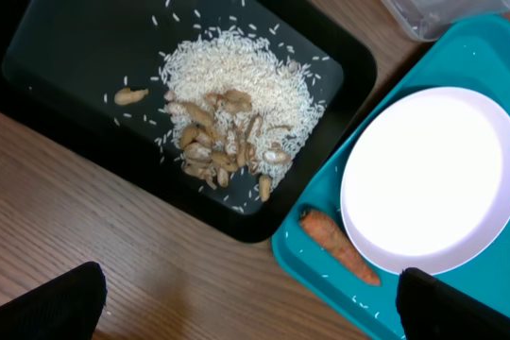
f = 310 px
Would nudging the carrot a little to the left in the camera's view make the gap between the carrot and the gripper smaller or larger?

smaller

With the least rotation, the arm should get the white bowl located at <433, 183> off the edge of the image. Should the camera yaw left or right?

left

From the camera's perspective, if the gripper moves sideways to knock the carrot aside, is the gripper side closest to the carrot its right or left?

right

